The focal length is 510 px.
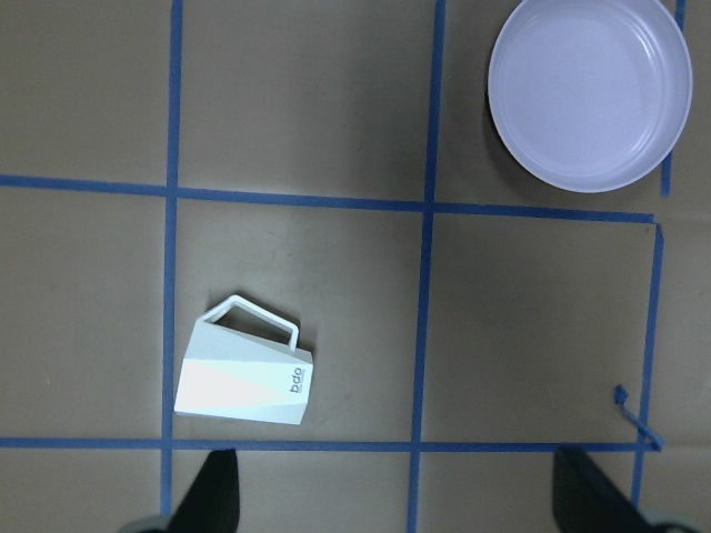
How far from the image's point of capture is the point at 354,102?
0.48 m

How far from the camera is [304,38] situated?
472mm

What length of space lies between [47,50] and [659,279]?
622 millimetres

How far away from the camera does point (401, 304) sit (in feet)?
1.65

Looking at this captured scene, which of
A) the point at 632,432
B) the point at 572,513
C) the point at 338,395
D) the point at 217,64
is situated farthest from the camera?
the point at 632,432

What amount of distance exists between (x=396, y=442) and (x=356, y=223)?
0.22 metres

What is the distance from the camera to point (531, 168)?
482 millimetres

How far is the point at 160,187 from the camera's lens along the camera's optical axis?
0.47 m

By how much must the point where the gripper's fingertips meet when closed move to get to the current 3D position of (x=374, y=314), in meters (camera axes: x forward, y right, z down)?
(0.339, 0.002, -0.011)

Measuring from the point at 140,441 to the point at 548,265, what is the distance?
0.43m

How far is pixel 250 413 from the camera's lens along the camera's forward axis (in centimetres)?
43.0

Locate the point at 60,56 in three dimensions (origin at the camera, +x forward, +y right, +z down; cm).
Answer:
(45.2, -26.5, -18.5)

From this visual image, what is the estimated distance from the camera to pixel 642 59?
500 mm

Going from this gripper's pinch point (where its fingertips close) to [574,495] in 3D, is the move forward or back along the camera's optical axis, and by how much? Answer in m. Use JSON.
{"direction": "back", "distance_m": 0.029}

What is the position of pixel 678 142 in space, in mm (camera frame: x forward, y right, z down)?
(516, 320, -124)

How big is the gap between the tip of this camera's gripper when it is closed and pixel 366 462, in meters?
0.38

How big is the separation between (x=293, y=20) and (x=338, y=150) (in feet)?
0.41

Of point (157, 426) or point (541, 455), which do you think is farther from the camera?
point (541, 455)

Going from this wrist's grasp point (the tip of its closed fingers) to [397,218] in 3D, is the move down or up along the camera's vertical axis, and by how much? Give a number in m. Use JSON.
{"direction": "up", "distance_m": 0.104}

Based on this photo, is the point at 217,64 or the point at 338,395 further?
the point at 338,395

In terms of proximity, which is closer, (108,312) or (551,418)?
(108,312)

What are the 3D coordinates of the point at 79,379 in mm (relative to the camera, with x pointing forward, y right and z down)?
(477, -261, 106)

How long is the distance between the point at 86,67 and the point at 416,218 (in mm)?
327

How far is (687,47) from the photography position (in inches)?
18.93

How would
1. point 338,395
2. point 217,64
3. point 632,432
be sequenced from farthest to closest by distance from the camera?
point 632,432, point 338,395, point 217,64

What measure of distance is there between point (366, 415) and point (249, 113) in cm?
31.0

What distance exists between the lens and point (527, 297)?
51.4 cm
